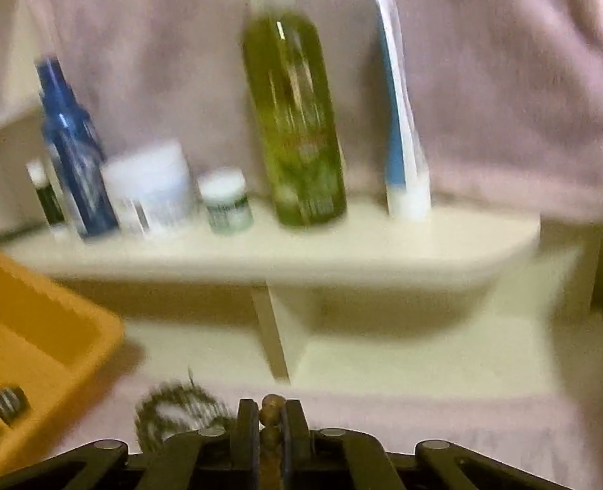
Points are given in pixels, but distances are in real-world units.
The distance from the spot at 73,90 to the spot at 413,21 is 273 mm.
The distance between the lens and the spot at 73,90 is 352 mm.
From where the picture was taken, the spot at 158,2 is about 297 mm away.
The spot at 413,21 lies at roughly 261 mm from the camera.
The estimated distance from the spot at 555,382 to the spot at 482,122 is 178 mm.
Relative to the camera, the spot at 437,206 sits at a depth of 304 mm.
